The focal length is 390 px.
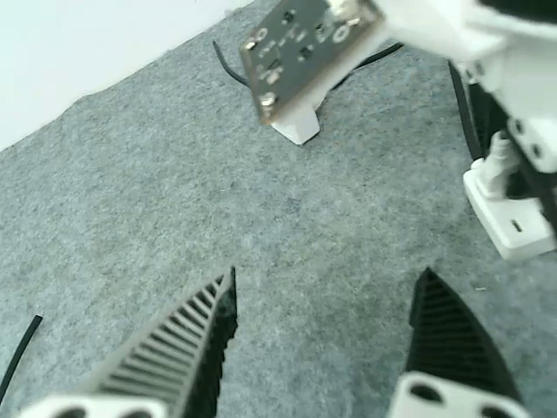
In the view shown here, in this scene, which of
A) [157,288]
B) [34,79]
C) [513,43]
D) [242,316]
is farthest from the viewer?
[34,79]

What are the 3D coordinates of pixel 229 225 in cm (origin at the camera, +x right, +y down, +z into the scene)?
(-3.2, 1.1, 26.1)

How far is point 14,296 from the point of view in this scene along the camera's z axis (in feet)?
0.97

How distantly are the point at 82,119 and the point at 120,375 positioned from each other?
0.38 metres

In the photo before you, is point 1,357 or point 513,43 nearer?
point 513,43

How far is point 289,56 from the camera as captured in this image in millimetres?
104

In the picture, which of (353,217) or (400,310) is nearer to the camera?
(400,310)

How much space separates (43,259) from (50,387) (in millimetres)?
106

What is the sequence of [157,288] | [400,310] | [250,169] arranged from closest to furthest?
[400,310] < [157,288] < [250,169]

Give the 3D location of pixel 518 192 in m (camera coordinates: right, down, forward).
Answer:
(0.109, -0.008, 0.178)

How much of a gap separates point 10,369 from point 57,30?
0.30 metres

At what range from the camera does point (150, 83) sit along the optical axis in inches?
15.55

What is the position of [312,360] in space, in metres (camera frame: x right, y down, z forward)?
(0.018, 0.075, 0.196)

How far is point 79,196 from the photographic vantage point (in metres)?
0.34

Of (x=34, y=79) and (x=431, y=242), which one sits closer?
(x=431, y=242)

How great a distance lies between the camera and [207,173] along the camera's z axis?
0.30 meters

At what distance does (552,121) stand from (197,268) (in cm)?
20.1

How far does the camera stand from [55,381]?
0.24m

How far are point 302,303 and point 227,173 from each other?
0.12 meters

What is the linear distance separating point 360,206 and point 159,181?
16.3 centimetres

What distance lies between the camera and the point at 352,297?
206 mm

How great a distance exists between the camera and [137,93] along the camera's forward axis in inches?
15.51

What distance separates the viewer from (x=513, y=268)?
186 millimetres
